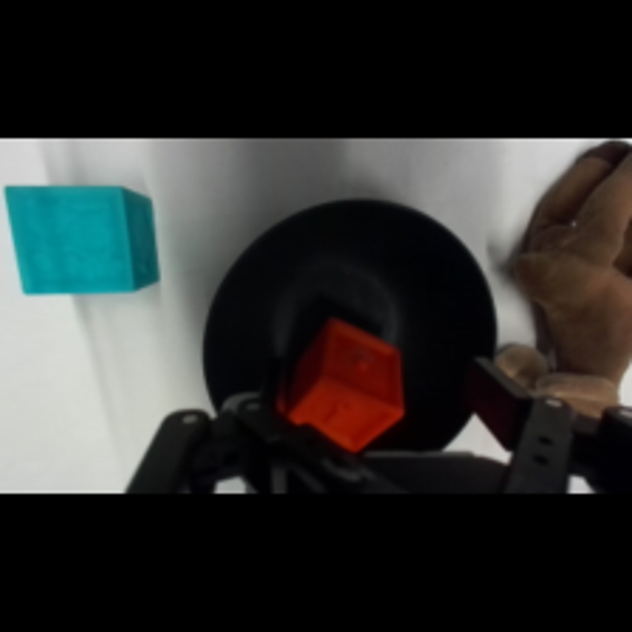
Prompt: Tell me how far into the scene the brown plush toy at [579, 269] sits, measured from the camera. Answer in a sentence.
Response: From where the picture was taken, the brown plush toy at [579, 269] is about 22.2 centimetres away.

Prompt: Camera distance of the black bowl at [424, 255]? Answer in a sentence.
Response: The camera depth at the black bowl at [424, 255] is 22.5 centimetres.

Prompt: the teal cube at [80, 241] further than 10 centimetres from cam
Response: Yes

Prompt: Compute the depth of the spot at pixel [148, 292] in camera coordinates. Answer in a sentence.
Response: The camera is separated from the spot at pixel [148, 292] by 23.9 centimetres.

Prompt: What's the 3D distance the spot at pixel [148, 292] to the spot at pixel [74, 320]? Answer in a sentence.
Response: The segment joining the spot at pixel [148, 292] and the spot at pixel [74, 320] has a length of 5.3 centimetres.

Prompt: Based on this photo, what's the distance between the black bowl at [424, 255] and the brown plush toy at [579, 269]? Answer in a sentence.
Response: The segment joining the black bowl at [424, 255] and the brown plush toy at [579, 269] has a length of 10.1 centimetres.

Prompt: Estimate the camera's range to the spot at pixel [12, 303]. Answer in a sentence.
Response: By my estimate, the spot at pixel [12, 303] is 22.9 centimetres from the camera.

